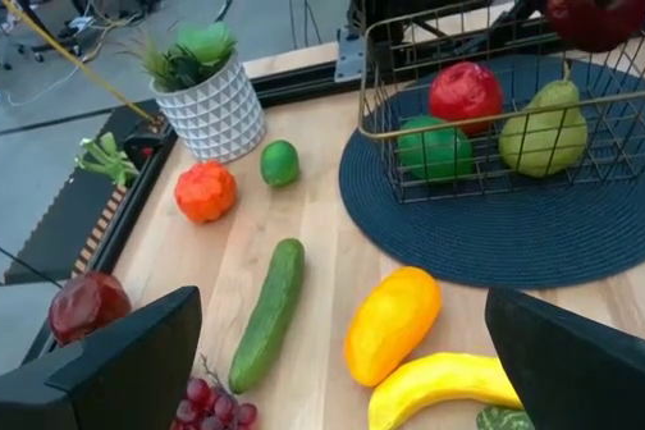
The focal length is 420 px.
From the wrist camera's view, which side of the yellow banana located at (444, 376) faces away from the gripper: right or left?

Right

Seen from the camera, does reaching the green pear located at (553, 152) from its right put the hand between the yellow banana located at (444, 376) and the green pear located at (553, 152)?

No

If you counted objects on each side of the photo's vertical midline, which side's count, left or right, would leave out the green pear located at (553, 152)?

Left

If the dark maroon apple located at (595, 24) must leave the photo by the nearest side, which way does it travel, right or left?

Right

